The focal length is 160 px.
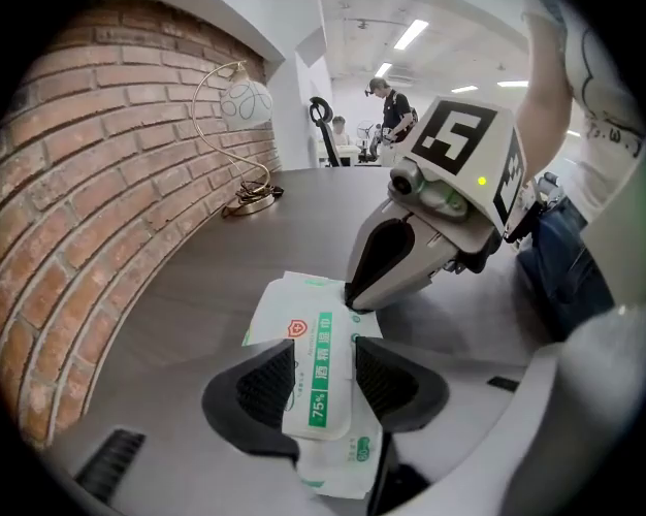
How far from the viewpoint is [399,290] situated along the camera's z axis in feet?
0.377

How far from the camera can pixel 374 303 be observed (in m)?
0.129

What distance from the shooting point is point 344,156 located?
4.921 ft

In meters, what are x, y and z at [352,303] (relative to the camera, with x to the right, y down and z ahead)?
(0.027, 0.043, 0.140)

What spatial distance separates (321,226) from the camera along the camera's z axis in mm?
317

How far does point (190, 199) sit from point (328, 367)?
510 millimetres

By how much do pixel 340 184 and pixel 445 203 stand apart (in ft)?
1.604

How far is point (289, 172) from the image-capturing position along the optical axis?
73.6 cm

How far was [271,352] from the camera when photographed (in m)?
0.073

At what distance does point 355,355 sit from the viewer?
4.20 inches

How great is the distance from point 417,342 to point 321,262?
16.7 cm

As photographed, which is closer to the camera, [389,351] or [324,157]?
[389,351]

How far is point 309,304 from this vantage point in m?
0.138

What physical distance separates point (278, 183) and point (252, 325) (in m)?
0.619

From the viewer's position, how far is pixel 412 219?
0.120m

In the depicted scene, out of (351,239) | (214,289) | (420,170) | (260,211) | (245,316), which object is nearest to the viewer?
(420,170)

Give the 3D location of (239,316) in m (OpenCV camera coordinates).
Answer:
(-0.106, 0.075, 0.178)

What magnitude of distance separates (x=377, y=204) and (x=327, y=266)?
0.251 m

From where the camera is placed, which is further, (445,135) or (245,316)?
(245,316)

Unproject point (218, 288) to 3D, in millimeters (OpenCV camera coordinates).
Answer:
(-163, 47, 214)

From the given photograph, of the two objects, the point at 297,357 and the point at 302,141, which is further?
the point at 302,141

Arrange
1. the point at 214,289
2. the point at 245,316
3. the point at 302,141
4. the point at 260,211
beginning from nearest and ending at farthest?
the point at 245,316, the point at 214,289, the point at 260,211, the point at 302,141

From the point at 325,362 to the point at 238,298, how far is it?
0.158 metres
